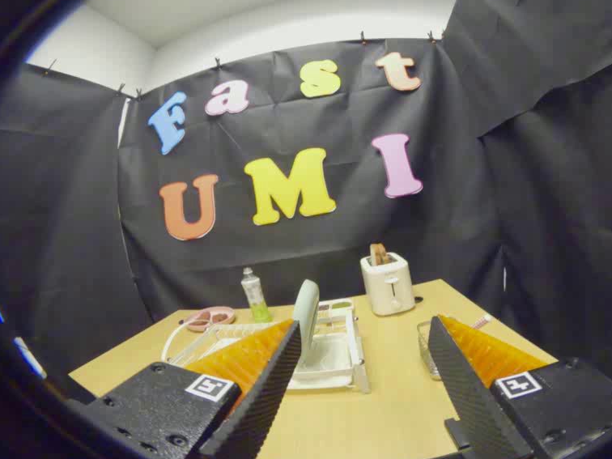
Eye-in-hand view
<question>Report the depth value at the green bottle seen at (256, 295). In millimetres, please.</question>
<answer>807 mm</answer>
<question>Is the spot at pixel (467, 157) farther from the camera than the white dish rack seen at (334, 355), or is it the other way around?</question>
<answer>the spot at pixel (467, 157)</answer>
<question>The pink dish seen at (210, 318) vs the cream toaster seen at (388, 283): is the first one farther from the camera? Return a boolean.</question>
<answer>true</answer>
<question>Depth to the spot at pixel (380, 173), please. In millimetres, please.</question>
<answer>1013 mm</answer>
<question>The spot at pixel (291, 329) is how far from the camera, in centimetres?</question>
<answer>13.7 cm</answer>
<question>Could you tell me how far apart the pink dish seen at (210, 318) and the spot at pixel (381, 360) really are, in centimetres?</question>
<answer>69.1 cm</answer>
